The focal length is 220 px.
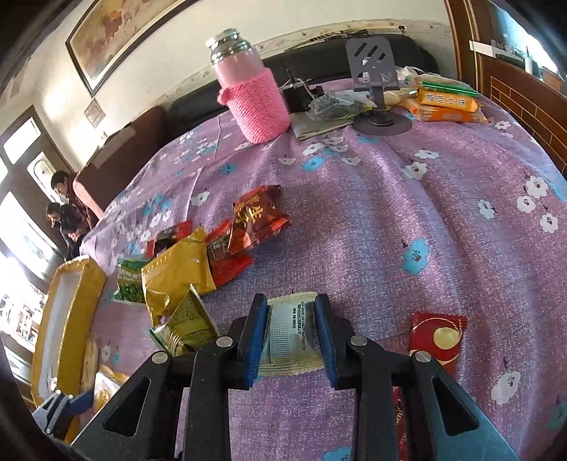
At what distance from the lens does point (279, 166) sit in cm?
23.6

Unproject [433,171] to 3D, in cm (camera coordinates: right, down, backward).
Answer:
(12.8, -6.4, -15.5)

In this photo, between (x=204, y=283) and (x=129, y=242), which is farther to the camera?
(x=129, y=242)

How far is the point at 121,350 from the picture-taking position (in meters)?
0.16

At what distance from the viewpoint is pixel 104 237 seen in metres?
0.29

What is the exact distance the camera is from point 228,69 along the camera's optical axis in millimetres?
212

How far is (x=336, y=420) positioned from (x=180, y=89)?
77.98 inches

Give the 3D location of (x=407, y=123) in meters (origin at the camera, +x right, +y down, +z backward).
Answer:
(0.154, -0.157, -0.223)

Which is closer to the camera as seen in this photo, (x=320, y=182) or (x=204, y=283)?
(x=204, y=283)

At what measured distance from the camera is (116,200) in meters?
0.42

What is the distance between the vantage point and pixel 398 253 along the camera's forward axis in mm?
130

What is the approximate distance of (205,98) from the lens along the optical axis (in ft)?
3.81

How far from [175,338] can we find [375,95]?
0.33 m

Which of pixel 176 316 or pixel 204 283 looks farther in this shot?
pixel 204 283

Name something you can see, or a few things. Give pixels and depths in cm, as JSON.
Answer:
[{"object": "white sachet", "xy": [289, 336], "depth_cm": 9.8}]

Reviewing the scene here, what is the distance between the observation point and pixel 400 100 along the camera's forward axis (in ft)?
0.78

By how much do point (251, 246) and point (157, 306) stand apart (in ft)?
0.31

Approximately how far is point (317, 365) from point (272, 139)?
0.30m
